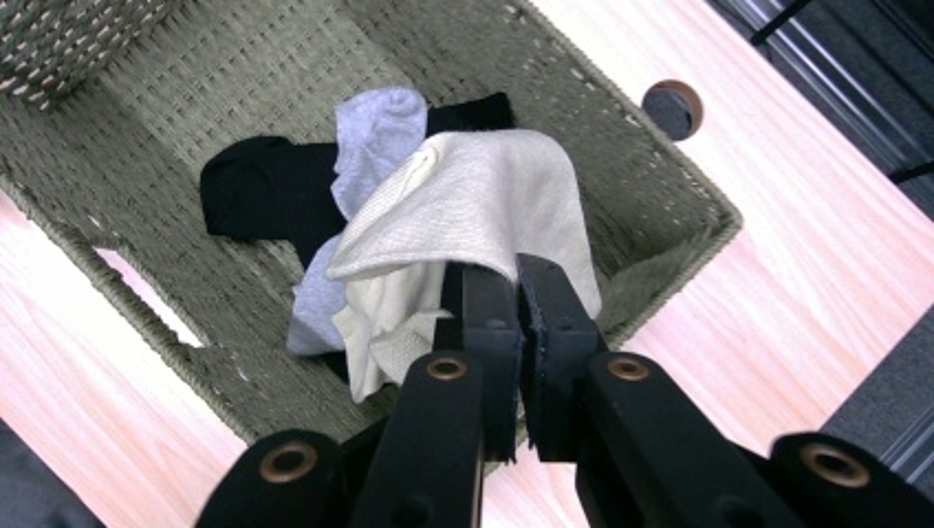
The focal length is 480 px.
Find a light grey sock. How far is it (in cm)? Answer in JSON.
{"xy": [384, 115], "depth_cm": 33.3}
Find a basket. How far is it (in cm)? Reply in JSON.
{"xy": [232, 71], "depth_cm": 35.8}
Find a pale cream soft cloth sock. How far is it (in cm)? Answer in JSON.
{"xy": [474, 203], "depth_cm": 12.5}
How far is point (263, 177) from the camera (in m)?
0.34
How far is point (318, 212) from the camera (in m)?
0.34
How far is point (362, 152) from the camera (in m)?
0.32
